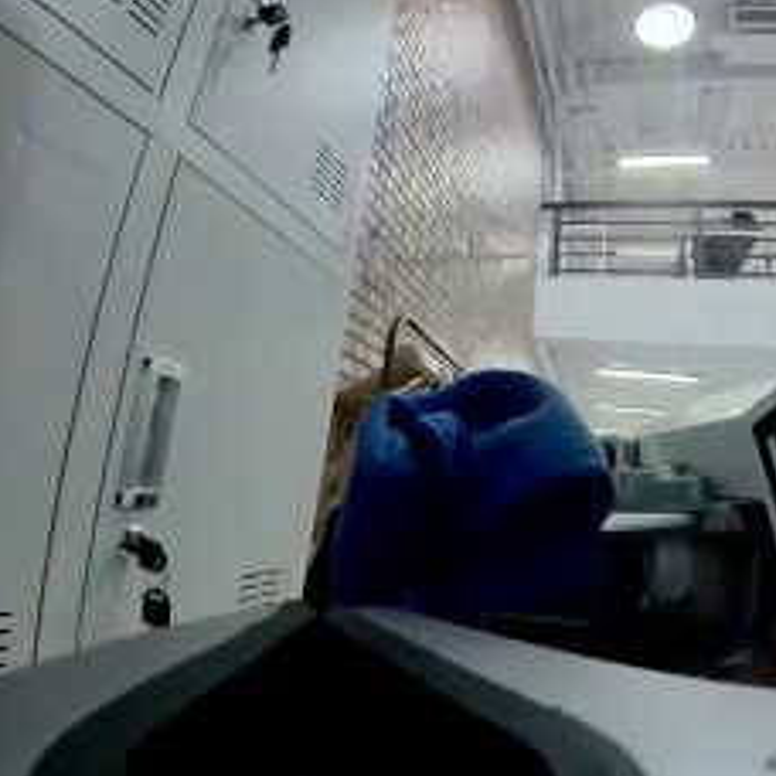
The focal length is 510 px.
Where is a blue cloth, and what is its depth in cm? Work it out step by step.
Location: (478, 485)
Edges: (348, 493), (610, 493)
Span in pixels = 610 - 348 = 262 px
Actual span ≈ 6.2 cm
Depth = focal length · actual span / span in pixels = 510 · 6.2 / 262 = 12.1 cm
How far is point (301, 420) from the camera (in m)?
0.520
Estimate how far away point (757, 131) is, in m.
3.907
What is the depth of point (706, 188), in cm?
455.5
